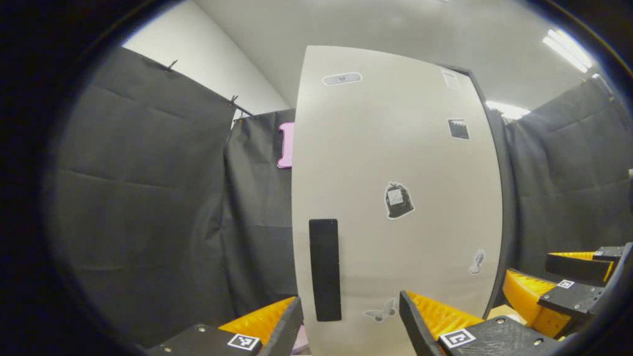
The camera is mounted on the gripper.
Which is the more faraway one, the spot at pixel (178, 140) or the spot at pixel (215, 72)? the spot at pixel (215, 72)
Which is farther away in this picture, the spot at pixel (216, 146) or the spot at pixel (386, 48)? the spot at pixel (386, 48)
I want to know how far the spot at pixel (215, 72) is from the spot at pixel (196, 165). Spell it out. one hundred thirteen centimetres
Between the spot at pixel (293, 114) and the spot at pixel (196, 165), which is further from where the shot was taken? the spot at pixel (293, 114)
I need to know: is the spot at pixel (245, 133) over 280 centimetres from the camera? no
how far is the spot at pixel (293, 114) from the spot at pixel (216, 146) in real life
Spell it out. fifty-five centimetres
